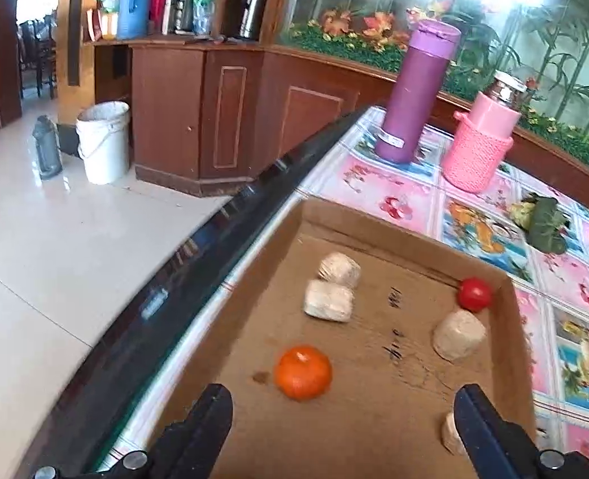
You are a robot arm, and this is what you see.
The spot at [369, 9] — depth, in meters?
I'd say 1.123 m.
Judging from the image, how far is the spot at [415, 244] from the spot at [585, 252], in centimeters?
Around 39.6 cm.
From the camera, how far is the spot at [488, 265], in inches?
About 10.9 in.
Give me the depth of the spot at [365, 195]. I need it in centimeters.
About 40.7 cm.
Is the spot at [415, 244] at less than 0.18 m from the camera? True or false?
false
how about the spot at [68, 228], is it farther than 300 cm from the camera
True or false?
false
